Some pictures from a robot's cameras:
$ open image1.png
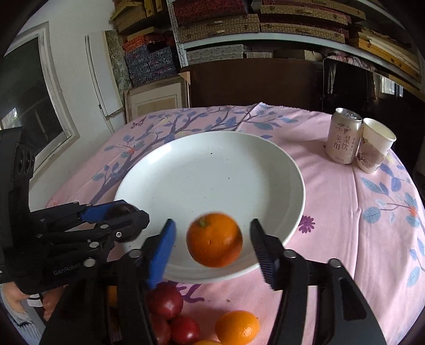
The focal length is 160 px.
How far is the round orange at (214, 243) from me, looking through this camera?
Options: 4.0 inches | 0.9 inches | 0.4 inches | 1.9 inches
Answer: 4.0 inches
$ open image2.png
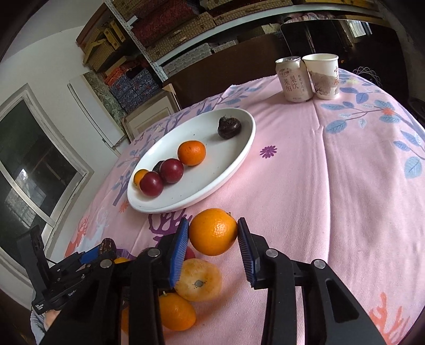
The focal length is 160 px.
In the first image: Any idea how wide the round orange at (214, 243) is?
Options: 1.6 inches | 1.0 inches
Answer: 1.6 inches
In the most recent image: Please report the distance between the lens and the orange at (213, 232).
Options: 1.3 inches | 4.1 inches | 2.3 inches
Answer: 4.1 inches
